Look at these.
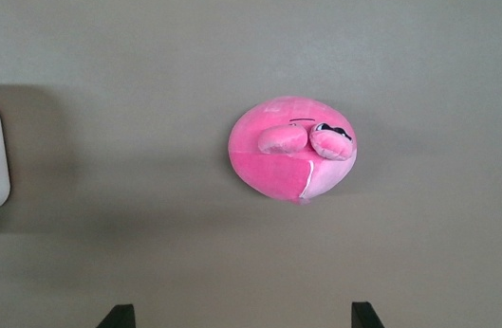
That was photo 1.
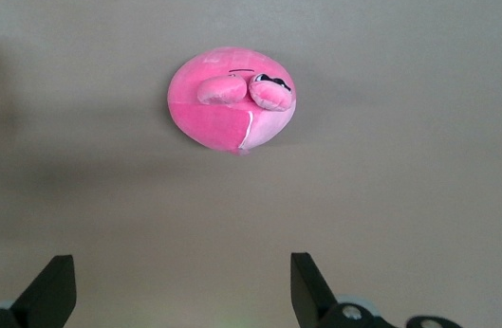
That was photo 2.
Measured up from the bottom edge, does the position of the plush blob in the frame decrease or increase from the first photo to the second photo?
increase

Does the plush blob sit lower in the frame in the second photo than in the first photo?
no

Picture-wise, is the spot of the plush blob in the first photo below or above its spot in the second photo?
below

